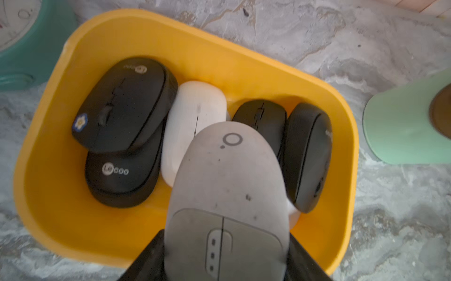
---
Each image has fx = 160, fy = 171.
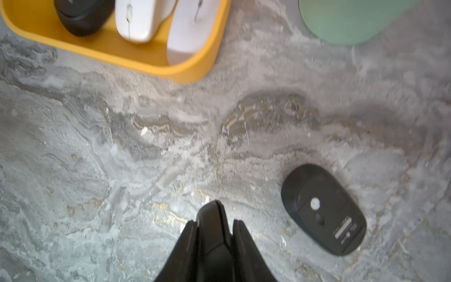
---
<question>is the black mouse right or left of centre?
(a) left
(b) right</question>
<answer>b</answer>
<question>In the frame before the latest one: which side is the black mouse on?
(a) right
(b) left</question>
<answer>a</answer>
